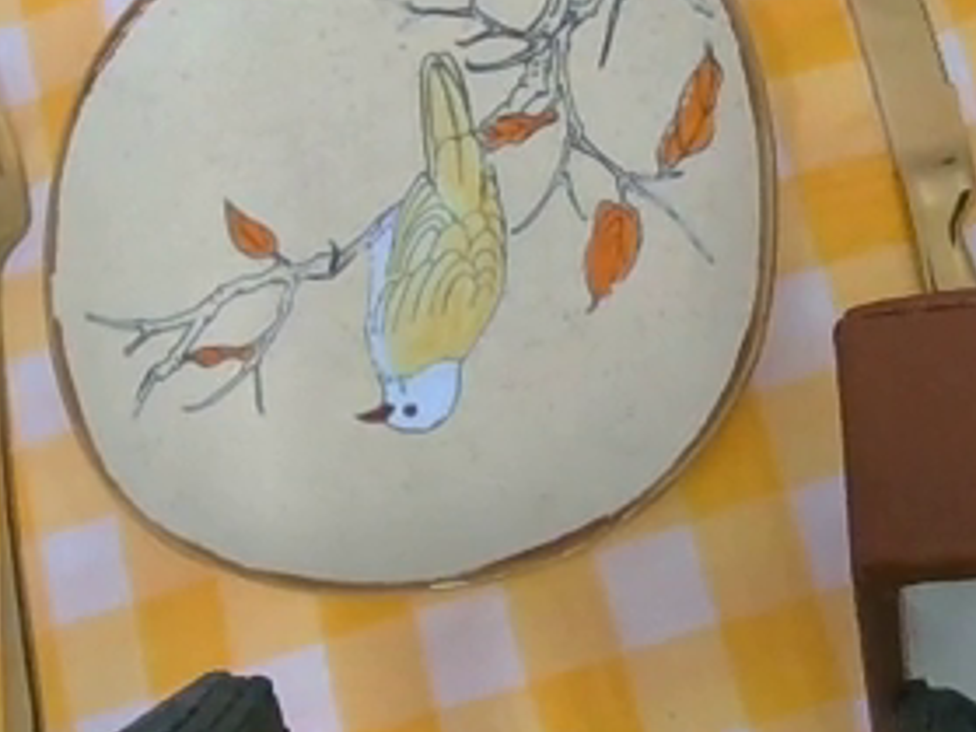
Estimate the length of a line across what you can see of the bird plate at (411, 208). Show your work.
Actual size ≈ 19.4 cm
Edges: (50, 222), (771, 222)
Size in pixels = 771 - 50 = 721 px
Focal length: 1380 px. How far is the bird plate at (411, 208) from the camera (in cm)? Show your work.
Distance = focal length · actual size / size in pixels = 1380 · 19.4 / 721 = 37.1 cm
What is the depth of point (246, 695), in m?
0.136
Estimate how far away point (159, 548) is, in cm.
37.1
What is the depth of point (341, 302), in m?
0.364
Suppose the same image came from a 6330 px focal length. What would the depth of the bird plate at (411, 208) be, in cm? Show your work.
Distance = focal length · actual size / size in pixels = 6330 · 19.4 / 721 = 170.3 cm
